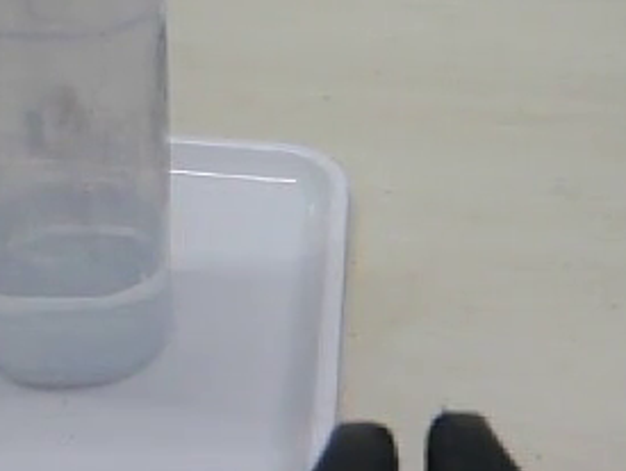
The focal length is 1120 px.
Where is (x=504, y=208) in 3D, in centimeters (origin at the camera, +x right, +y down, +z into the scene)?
(8.4, -1.2, 49.1)

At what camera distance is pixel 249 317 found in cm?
42.5

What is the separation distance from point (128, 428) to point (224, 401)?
0.03 metres

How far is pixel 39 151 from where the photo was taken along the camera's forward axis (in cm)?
31.9

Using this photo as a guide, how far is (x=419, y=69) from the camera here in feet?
1.93

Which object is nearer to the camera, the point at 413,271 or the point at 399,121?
the point at 413,271

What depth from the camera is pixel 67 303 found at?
14.53 inches

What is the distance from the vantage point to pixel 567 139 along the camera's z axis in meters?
0.54

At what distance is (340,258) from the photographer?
443mm

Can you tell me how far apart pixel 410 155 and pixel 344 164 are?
3.3cm

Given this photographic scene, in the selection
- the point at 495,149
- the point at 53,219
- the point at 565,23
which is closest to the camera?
the point at 53,219

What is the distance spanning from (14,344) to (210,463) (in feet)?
0.26

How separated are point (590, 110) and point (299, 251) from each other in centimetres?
19.4

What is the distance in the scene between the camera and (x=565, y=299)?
44.3 centimetres

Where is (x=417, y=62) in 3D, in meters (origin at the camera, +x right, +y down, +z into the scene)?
(0.056, -0.092, 0.594)

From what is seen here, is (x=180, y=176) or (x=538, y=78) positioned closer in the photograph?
(x=180, y=176)

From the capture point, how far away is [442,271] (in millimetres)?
452

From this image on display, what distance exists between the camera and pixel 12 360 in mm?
389

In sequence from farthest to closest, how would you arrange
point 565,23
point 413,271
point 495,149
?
point 565,23, point 495,149, point 413,271

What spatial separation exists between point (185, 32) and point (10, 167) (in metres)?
0.30

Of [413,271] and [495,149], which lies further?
[495,149]

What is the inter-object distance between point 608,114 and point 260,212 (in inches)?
7.80

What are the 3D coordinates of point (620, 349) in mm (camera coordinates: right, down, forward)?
(117, 43, 422)
